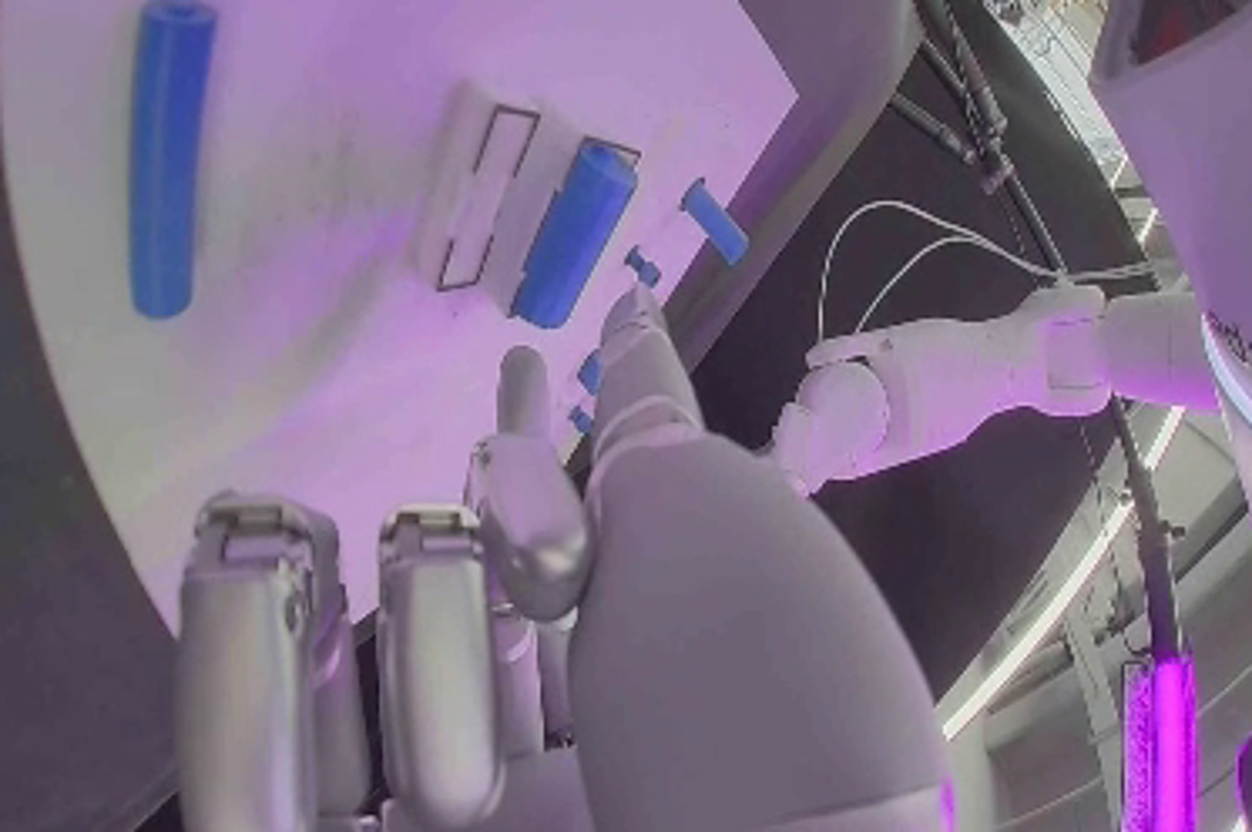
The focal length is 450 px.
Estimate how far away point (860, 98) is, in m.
0.41
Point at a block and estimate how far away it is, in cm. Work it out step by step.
Location: (575, 229)
Endpoints: (546, 219), (603, 247)
Apparent size = √((603 − 546)² + (247 − 219)²) = 64 px
True size ≈ 2.3 cm
Depth = focal length × true size ÷ apparent size = 450 × 2.3 ÷ 64 = 16.2 cm
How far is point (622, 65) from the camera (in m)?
0.14
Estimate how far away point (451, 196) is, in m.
0.12
